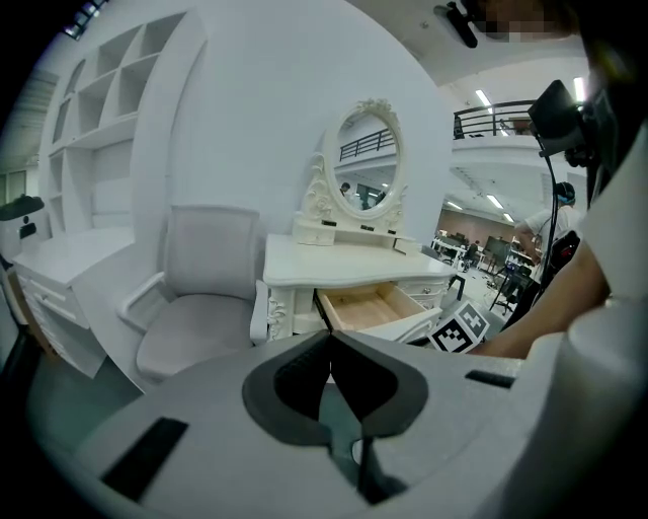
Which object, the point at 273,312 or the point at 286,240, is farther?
the point at 286,240

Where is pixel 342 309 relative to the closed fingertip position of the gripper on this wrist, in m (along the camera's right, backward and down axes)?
(0.048, -0.402, 0.129)

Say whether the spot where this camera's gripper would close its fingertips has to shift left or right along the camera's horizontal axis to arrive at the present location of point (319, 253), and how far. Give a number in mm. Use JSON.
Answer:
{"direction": "left", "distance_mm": 36}

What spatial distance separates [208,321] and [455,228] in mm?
7478

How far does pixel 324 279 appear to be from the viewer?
420mm

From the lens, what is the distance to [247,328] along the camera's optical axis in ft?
1.921

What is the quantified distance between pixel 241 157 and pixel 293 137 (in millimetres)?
269

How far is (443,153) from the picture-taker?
3.046 feet

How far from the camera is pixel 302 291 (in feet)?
1.452

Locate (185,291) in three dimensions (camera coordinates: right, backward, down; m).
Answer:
(-0.728, -0.616, 0.177)

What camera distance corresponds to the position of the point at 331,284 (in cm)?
42.2

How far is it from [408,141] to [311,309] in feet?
3.703

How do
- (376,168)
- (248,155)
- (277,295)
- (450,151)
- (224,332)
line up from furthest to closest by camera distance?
(450,151), (376,168), (248,155), (224,332), (277,295)

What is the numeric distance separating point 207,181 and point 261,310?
0.664 meters

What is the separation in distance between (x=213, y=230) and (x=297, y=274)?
0.515 meters

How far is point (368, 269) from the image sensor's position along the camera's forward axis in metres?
0.540

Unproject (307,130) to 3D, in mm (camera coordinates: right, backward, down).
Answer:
(-97, -633, -637)

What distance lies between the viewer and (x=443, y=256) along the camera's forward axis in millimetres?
5253

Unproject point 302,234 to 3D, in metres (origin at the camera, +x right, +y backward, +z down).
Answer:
(-0.106, -0.657, -0.099)

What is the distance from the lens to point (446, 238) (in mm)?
5070

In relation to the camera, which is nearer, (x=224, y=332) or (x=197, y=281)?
(x=224, y=332)

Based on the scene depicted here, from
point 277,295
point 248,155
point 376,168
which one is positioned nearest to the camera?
point 277,295

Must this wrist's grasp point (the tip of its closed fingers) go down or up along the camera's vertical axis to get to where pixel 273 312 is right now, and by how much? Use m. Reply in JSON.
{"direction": "down", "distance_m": 0.111}

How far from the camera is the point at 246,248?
2.195ft

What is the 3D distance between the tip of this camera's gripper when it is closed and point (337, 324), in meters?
0.272

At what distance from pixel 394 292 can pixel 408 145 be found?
930 mm
